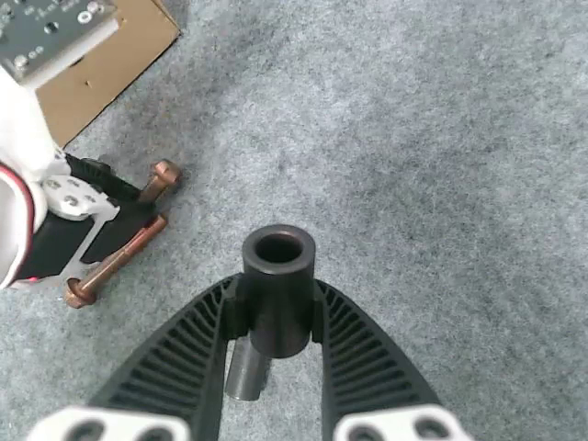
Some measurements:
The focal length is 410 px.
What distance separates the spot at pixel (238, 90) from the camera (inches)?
10.2
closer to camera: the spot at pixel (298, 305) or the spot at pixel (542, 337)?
spot at pixel (298, 305)
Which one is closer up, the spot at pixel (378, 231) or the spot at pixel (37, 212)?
spot at pixel (37, 212)
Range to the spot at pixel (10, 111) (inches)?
5.3
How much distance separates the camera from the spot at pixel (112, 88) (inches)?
11.0
